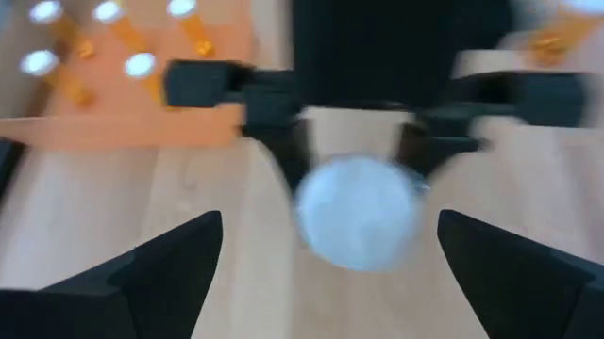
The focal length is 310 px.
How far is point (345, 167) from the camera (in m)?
0.125
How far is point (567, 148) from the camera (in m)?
0.269
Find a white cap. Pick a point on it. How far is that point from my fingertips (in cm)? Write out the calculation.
Where the fingertips would meet: pixel (333, 225), depth ≈ 11.0 cm
White cap: pixel (39, 64), depth ≈ 29.0 cm
Ahead = object depth − fingertip depth = 29.0 − 11.0 = 18.0 cm
Right of the fingertips ≈ -26.5 cm
Down from the fingertips ≈ -12.3 cm
Straight-line distance = √(ahead² + right² + down²) = √(18.0² + (-26.5)² + (-12.3)²) = 34.3 cm
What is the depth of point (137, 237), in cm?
27.8
